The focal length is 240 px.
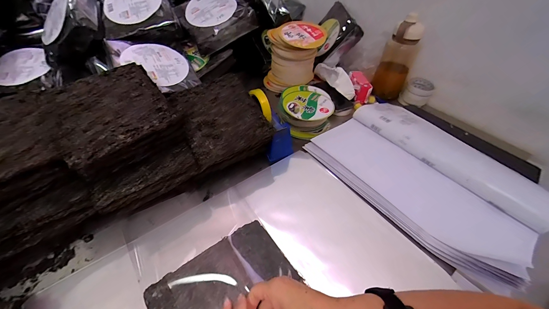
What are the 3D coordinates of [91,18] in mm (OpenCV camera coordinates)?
(-470, -350, 614)

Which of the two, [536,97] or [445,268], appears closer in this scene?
[445,268]

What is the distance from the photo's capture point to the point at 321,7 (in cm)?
114.8

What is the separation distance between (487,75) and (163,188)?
0.785 metres

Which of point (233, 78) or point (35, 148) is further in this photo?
point (233, 78)

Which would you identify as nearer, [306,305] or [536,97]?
[306,305]

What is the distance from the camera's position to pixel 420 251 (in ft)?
1.530

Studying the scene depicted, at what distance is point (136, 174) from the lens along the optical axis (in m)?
0.445

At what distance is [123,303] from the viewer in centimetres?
41.1

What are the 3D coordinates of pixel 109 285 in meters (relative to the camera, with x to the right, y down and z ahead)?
(-0.291, 0.231, 0.421)

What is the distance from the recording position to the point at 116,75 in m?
0.483

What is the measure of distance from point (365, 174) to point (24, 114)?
0.786m

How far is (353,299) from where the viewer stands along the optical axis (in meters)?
0.284

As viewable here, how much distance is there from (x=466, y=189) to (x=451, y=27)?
384mm

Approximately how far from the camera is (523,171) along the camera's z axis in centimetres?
61.1

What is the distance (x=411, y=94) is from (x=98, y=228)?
94.8cm

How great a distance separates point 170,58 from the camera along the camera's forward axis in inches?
25.22

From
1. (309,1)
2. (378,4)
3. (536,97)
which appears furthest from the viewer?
(309,1)

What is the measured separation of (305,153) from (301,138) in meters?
0.068

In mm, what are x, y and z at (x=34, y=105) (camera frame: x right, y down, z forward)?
(-432, -87, 430)

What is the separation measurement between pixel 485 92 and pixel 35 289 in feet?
3.504

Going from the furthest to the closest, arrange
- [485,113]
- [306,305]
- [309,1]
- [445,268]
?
[309,1]
[485,113]
[445,268]
[306,305]

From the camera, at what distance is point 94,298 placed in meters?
0.405
